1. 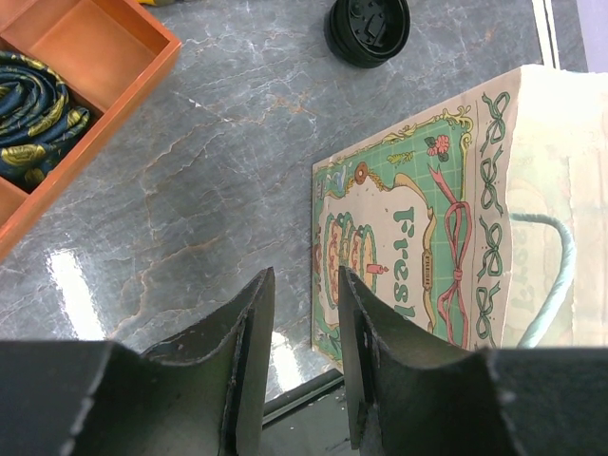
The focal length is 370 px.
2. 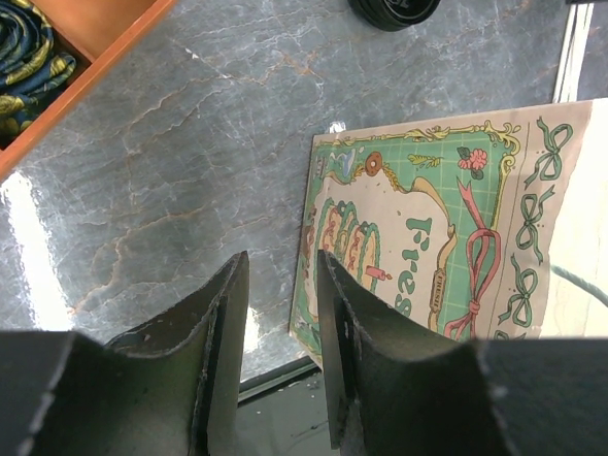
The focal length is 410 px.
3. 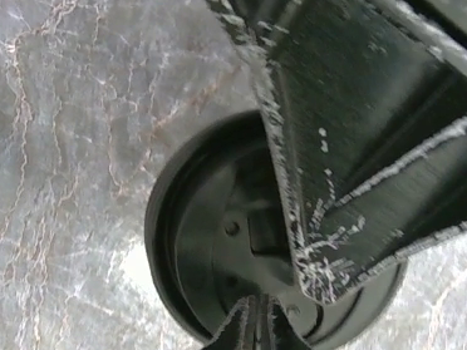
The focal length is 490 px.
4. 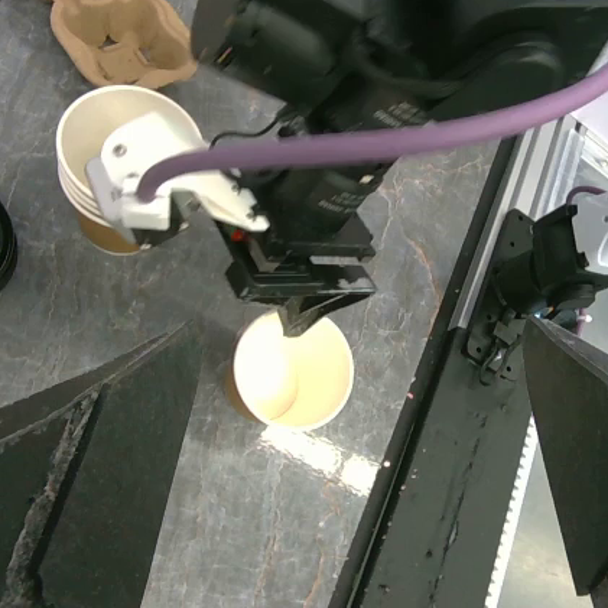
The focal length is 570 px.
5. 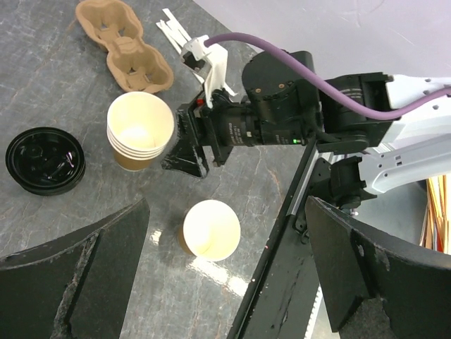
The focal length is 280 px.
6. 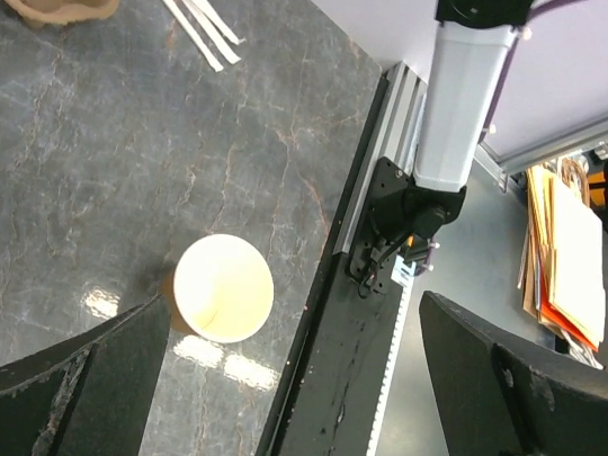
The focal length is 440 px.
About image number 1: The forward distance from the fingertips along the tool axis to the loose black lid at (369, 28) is 36 cm.
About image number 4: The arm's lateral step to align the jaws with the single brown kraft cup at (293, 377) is 6 cm left.
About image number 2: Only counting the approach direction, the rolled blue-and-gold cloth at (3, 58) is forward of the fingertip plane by 15 cm.
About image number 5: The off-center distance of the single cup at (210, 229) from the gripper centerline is 3 cm left.
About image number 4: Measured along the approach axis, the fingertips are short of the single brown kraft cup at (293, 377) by 15 cm.
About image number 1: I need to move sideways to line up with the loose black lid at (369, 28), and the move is 7 cm right.
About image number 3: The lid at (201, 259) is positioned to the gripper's left.
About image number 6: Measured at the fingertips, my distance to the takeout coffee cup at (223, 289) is 30 cm.
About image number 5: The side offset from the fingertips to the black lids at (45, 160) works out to 26 cm left.
